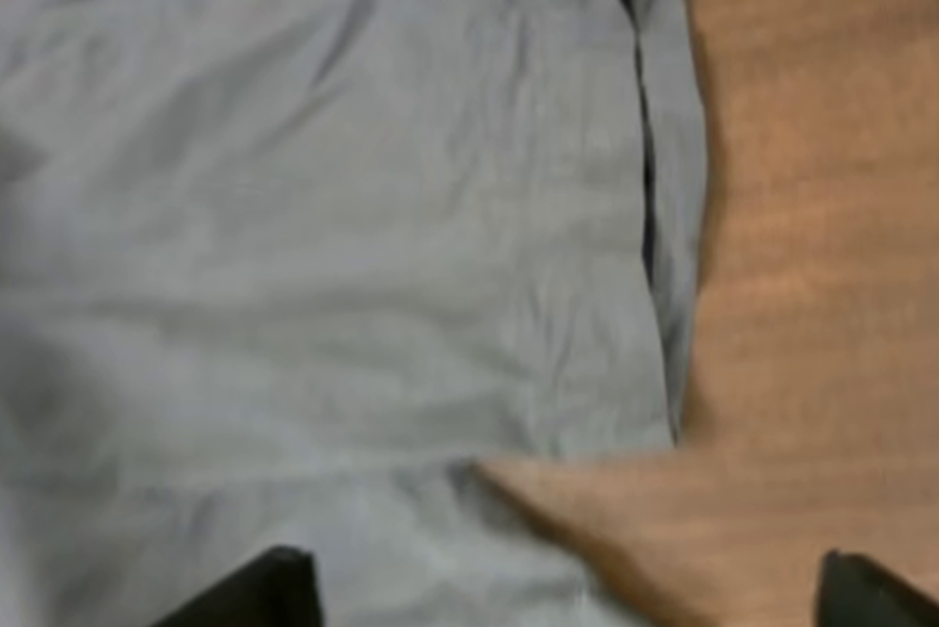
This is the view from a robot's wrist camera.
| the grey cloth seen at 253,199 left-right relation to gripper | Left. |
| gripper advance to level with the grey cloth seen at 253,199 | 13 inches. |
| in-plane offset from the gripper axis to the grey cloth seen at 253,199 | Left by 7 inches, down by 2 inches. |
